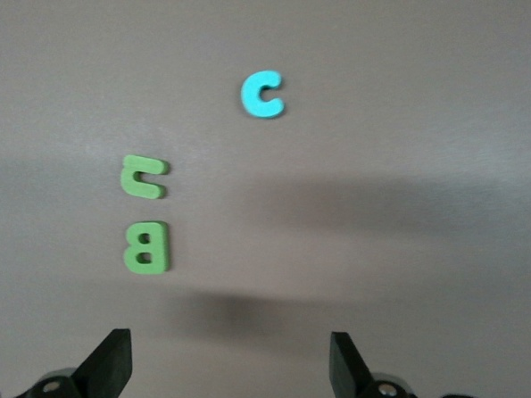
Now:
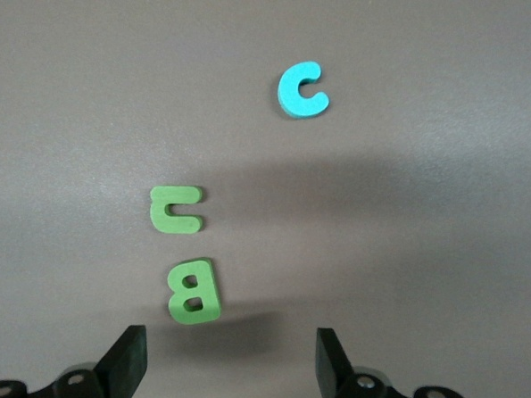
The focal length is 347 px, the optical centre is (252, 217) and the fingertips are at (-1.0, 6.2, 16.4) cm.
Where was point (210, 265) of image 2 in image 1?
[163, 228]
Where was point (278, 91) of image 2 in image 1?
[242, 92]
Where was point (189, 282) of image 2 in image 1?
[144, 239]
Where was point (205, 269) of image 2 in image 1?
[158, 231]
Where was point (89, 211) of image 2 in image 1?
[74, 166]
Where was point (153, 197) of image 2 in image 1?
[125, 163]
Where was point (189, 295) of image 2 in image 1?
[142, 250]
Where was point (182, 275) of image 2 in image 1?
[139, 232]
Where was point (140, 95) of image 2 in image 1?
[129, 76]
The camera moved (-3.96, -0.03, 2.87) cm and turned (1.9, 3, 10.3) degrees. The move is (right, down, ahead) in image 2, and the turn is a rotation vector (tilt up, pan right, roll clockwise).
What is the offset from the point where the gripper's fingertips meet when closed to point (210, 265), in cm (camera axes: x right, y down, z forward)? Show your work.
Same point in image 1: (163, 228)
Lens distortion: small
With the camera's turn undone = (163, 228) rotated by (-1.9, -3, -10.3) degrees = (148, 257)
Disparity in x = 148 - 210 = -62 px
Pixels from centre = 148 - 252 = -104 px
Depth = (focal length * move right - pixels from centre * move ahead) / disparity = (347 * (-3.96) - (-104) * 2.87) / (-62) = (-1374.12 - (-298.48)) / (-62) = -1075.64 / (-62) = 17.3 cm
Right of the camera = (x - centre x) * depth / focal length = (210 - 252) * 17.3 / 347 = -2.1 cm
Down from the camera = (y - centre y) * depth / focal length = (265 - 217) * 17.3 / 347 = 2.4 cm
Offset = (right, down, depth) - fingertips = (-2.1, 2.4, 17.3) - (-1.0, 6.2, 16.4) = (-1.1, -3.8, 0.9) cm
Between the fingers? no
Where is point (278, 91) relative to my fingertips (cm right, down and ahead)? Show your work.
Same point in image 1: (242, 92)
Lens distortion: small
With the camera's turn undone = (242, 92) rotated by (-1.9, -3, -10.3) degrees = (203, 110)
Disparity in x = 203 - 278 = -75 px
Pixels from centre = 203 - 252 = -49 px
Depth = (focal length * move right - pixels from centre * move ahead) / disparity = (347 * (-3.96) - (-49) * 2.87) / (-75) = (-1374.12 - (-140.63)) / (-75) = -1233.49 / (-75) = 16.4 cm
Right of the camera = (x - centre x) * depth / focal length = (278 - 252) * 16.4 / 347 = 1.2 cm
Down from the camera = (y - centre y) * depth / focal length = (91 - 217) * 16.4 / 347 = -6.0 cm
Offset = (right, down, depth) - fingertips = (1.2, -6.0, 16.4) - (-1.0, 6.2, 16.4) = (2.2, -12.2, 0.0) cm
Between the fingers? no
